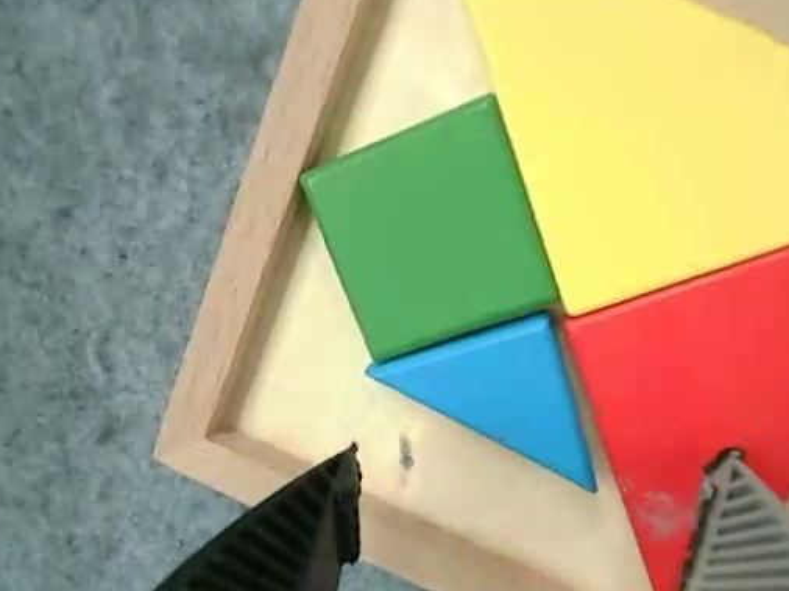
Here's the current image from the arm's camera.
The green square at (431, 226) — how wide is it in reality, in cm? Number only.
3.5
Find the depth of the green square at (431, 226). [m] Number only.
0.119
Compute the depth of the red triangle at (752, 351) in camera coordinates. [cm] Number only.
11.7
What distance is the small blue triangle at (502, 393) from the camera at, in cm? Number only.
12.6
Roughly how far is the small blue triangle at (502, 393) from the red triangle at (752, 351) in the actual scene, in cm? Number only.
4.1
